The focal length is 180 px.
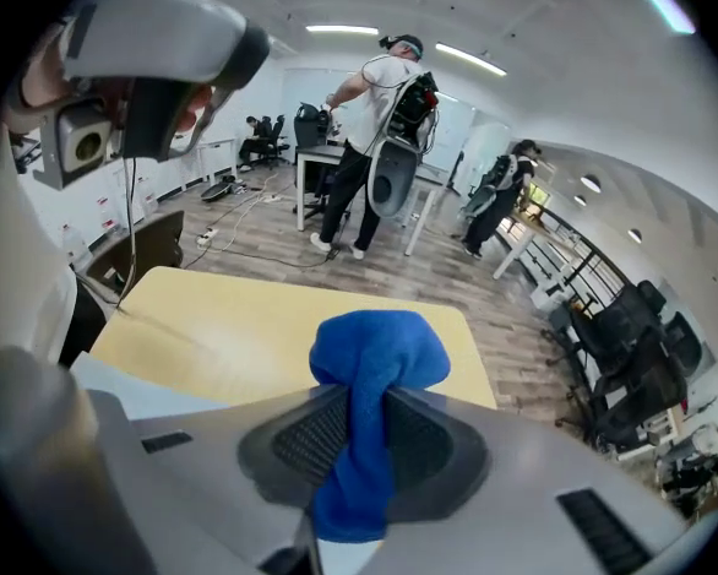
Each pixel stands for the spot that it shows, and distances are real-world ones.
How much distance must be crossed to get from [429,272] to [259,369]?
175.5 cm

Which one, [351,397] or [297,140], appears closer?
[351,397]

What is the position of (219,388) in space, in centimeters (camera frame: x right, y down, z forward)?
(-16.0, 11.2, 16.7)

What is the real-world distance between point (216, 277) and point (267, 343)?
169mm

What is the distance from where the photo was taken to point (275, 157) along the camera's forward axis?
412.5cm

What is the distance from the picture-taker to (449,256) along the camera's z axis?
6.722ft

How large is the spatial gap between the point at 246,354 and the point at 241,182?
3.317 m

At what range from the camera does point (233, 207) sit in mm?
2020

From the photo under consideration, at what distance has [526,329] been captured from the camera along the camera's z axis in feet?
4.591

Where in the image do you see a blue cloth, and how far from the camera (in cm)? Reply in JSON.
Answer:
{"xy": [377, 352], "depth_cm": 8.8}

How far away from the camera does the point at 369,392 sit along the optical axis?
0.083 meters

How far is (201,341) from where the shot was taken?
0.655 ft

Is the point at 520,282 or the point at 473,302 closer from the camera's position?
the point at 473,302

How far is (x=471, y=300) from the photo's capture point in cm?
154.9

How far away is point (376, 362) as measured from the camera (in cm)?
8.6

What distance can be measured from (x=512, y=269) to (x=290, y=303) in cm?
312.7

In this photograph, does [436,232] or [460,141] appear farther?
[460,141]

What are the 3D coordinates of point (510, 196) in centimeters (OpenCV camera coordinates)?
(170.7, -105.7, 160.9)
